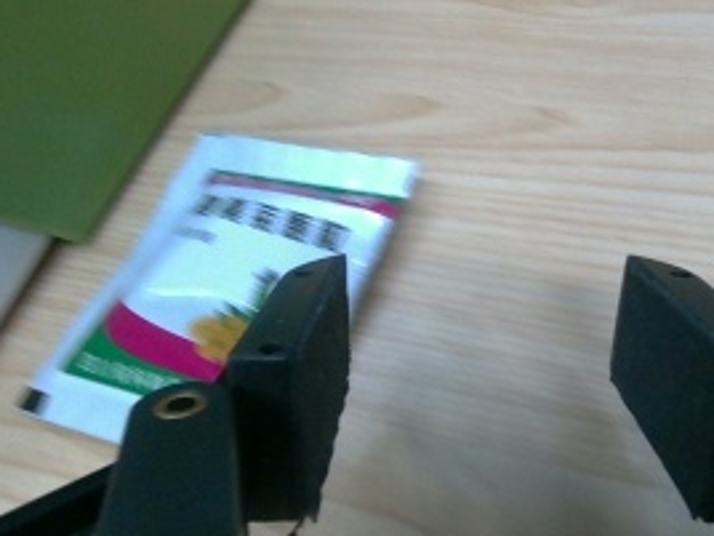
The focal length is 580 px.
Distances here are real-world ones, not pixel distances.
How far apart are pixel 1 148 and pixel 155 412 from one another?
100mm

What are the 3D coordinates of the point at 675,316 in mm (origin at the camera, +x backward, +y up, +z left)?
(-74, -6, -43)

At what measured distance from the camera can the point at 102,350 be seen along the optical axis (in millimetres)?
141

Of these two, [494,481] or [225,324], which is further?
[225,324]

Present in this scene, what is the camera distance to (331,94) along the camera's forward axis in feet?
0.592

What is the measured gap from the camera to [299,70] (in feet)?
0.625

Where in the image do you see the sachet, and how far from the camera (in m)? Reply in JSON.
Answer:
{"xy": [227, 284], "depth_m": 0.140}

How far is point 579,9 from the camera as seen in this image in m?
0.180

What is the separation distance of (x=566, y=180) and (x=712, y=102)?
4.9 centimetres

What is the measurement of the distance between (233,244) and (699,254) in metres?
0.109

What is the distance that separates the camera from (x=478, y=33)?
18.3cm

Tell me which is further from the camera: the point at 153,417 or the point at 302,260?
the point at 302,260

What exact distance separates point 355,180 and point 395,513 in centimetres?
7.8

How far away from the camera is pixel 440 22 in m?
0.190

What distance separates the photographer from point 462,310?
129 millimetres

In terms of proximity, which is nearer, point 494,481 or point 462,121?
point 494,481

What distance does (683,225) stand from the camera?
129 mm

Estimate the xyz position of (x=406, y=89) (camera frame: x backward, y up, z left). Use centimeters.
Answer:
(-17.5, 5.4, -1.5)
